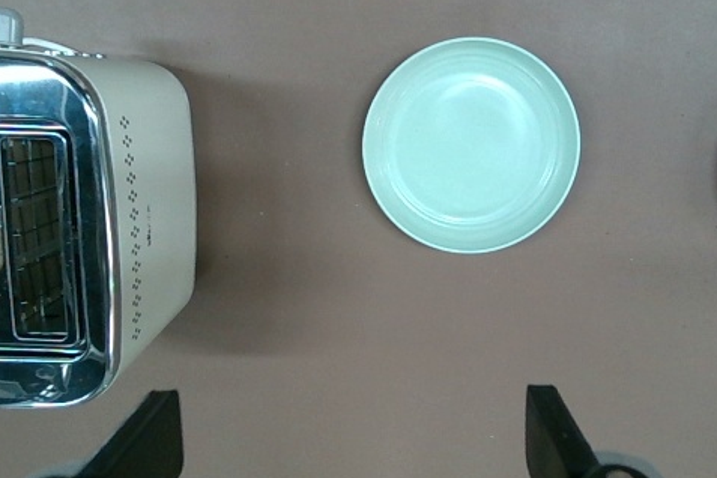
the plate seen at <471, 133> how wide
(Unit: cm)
19.9 cm
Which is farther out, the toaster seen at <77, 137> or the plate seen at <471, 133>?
The plate
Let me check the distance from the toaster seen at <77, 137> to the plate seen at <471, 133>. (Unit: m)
0.325 m
